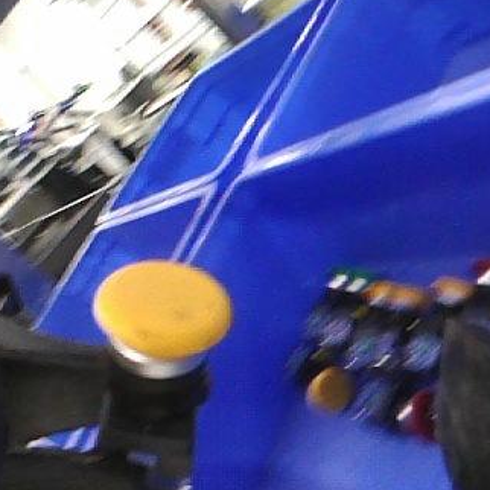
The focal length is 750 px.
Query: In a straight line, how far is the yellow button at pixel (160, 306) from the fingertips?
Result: Around 88 mm.
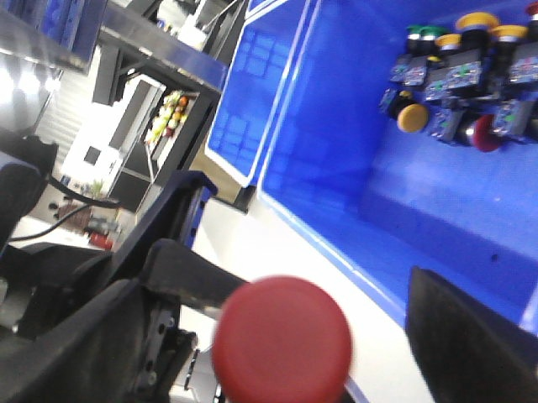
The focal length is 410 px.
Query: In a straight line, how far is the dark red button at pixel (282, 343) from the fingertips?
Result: Around 13 mm.
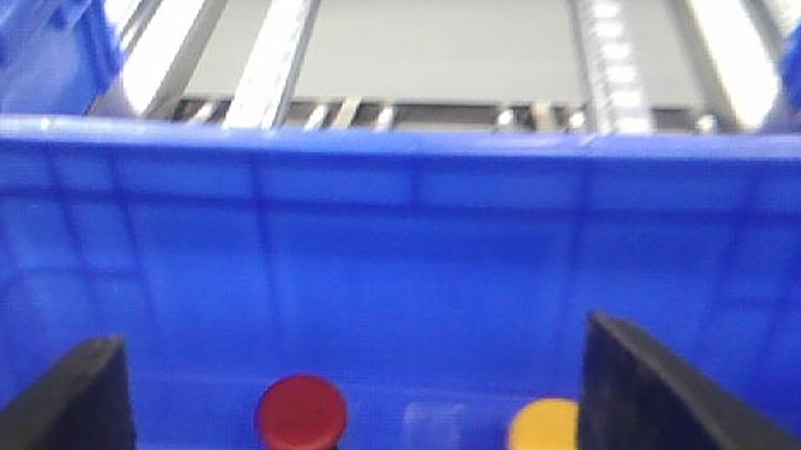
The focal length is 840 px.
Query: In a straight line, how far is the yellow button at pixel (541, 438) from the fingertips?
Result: Around 244 mm.
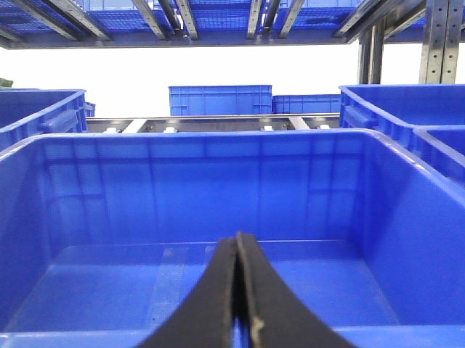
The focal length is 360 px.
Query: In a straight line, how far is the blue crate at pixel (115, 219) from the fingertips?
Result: Around 402 mm.
